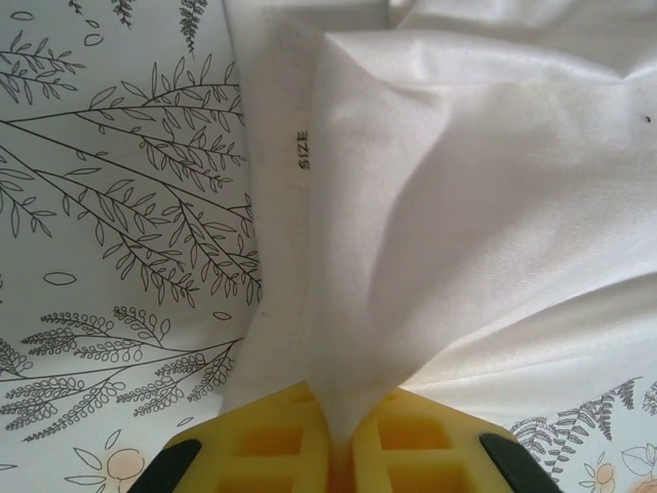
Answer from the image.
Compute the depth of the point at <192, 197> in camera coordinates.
4.9 in from the camera.
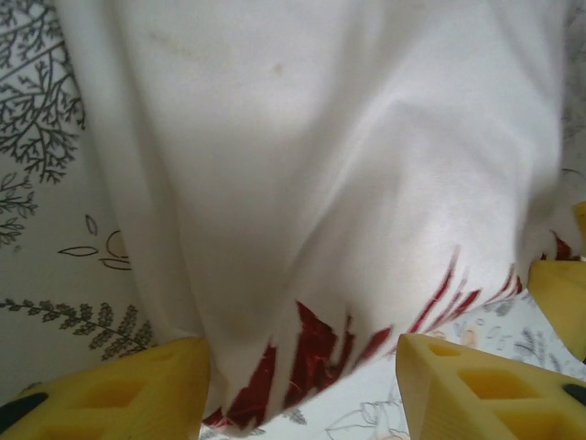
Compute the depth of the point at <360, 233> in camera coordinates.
4.4 in from the camera.
